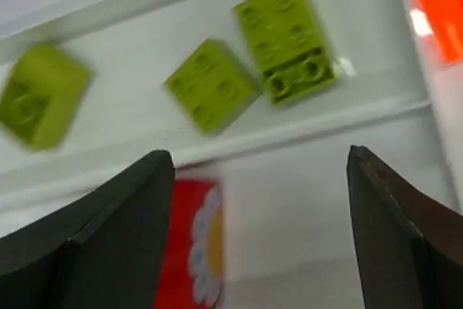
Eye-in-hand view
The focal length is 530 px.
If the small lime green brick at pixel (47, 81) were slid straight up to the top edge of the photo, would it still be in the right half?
no
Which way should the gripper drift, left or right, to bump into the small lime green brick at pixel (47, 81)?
left
